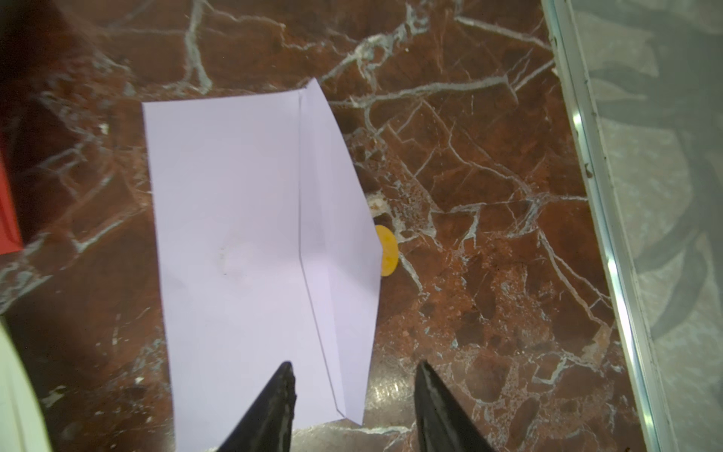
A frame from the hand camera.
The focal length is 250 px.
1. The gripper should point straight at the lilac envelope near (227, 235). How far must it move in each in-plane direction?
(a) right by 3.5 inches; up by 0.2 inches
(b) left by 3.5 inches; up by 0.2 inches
b
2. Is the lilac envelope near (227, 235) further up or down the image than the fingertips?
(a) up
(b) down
a
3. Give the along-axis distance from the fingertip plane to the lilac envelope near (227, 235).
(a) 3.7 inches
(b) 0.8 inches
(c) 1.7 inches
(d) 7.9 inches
a
